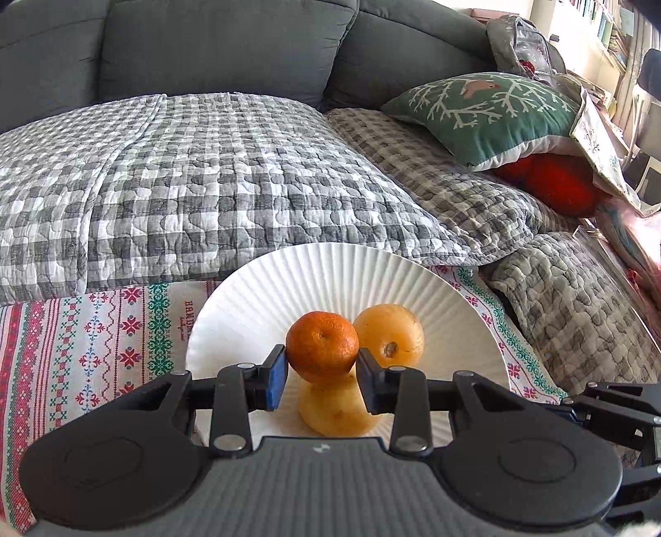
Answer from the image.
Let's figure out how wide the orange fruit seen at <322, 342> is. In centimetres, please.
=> My estimate is 3.4 cm.
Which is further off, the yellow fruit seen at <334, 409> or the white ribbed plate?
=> Looks like the white ribbed plate.
